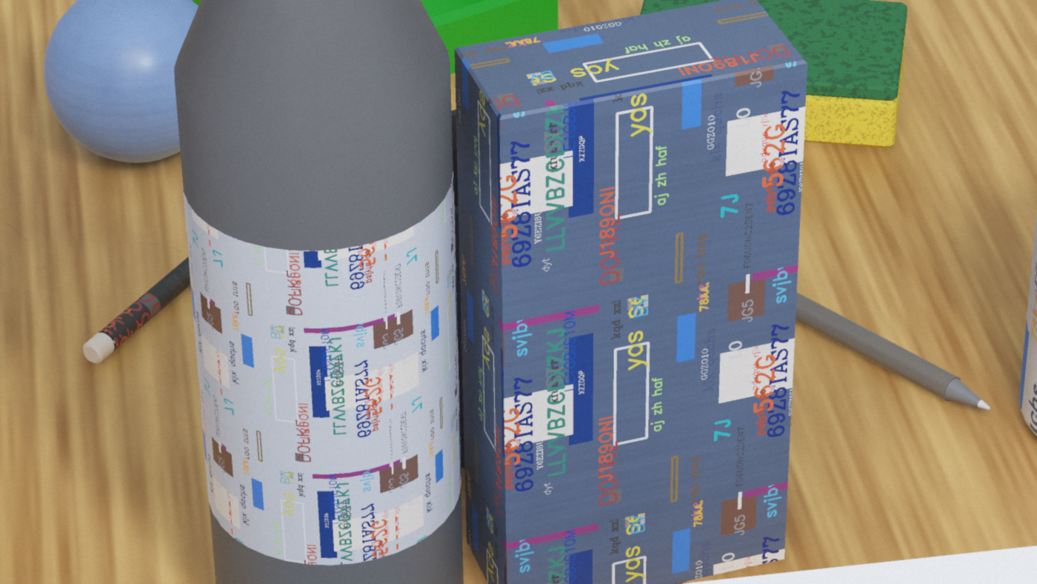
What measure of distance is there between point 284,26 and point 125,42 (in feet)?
1.02

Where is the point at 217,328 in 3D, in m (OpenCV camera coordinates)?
(-0.085, 0.010, 0.912)

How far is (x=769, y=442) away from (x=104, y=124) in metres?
0.31

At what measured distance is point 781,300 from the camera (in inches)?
37.36

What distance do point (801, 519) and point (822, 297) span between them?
0.406 ft

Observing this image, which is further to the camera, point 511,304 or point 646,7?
point 646,7

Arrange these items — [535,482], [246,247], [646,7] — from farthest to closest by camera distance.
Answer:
[646,7] > [535,482] > [246,247]

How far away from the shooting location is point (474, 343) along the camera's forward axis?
956 millimetres

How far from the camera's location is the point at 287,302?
893 mm

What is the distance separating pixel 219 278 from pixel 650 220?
0.402ft

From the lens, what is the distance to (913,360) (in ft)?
3.54

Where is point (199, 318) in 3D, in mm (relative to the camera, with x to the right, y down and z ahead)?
(-91, 7, 922)

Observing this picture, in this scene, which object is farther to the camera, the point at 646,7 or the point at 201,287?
the point at 646,7

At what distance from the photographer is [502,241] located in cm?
90.5

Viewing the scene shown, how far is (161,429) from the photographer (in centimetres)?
106.6

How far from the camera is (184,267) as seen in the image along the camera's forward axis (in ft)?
3.70

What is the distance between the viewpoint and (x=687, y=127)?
2.965ft
